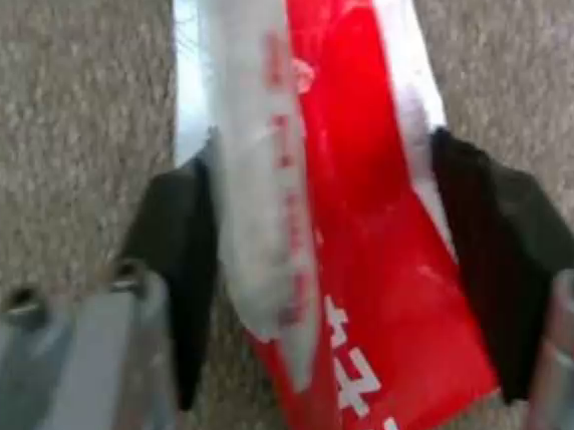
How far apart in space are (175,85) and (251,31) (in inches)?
1.26

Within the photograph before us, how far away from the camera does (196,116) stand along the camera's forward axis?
5.13 inches

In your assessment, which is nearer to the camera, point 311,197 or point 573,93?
point 311,197

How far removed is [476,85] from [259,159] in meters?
0.078

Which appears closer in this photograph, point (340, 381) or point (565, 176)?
point (340, 381)

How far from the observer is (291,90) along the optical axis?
0.115 m

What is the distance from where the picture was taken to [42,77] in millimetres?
129

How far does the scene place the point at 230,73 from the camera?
4.38 inches

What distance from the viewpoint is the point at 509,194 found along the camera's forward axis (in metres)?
0.097

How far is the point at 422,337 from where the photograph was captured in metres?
0.121

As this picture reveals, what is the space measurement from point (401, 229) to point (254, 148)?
1.61 inches

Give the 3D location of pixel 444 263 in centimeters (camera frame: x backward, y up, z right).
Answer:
(-12.2, -0.9, 3.9)

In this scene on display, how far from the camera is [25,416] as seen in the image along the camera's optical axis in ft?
0.246

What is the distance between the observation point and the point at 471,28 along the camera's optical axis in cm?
14.9

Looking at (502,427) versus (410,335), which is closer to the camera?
(410,335)

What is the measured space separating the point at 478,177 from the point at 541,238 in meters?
0.019

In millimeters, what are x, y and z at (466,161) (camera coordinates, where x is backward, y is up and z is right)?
(-109, 9, 40)

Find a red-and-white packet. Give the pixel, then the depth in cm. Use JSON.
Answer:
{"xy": [328, 116], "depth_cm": 12.3}
